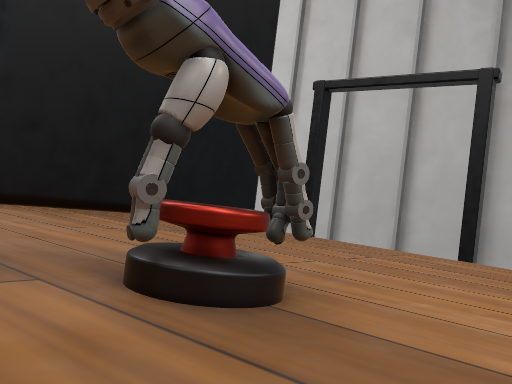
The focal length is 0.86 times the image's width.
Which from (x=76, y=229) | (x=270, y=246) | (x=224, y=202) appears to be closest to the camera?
(x=76, y=229)

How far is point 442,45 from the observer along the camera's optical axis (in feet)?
11.236

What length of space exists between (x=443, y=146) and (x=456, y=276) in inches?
121.99

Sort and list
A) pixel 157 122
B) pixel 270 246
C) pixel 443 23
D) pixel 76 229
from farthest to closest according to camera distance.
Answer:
pixel 443 23 > pixel 270 246 > pixel 76 229 > pixel 157 122

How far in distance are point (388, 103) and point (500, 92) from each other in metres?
0.811

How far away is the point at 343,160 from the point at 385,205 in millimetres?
541

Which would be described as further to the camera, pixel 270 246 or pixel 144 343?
pixel 270 246

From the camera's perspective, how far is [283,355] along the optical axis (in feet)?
0.560

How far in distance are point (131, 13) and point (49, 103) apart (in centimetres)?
64.1

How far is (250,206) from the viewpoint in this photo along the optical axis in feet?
4.284

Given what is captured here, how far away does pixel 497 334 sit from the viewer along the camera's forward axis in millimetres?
250

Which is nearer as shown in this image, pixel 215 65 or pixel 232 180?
pixel 215 65

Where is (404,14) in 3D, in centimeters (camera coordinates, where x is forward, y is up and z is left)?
(362.7, 145.1, -121.4)

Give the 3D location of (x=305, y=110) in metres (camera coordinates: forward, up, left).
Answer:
(4.103, 0.754, -0.458)

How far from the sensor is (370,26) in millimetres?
3796

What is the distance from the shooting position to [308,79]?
4115 mm

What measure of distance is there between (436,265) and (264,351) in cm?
52.5

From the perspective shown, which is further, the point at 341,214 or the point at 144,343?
the point at 341,214

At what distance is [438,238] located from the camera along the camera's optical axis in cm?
331.1

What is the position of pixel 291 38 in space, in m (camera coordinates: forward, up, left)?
(4.272, 1.478, -0.342)

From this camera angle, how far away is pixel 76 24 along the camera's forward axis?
0.829 meters

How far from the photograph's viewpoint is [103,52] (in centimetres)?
87.9

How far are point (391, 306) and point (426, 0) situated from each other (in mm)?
3827
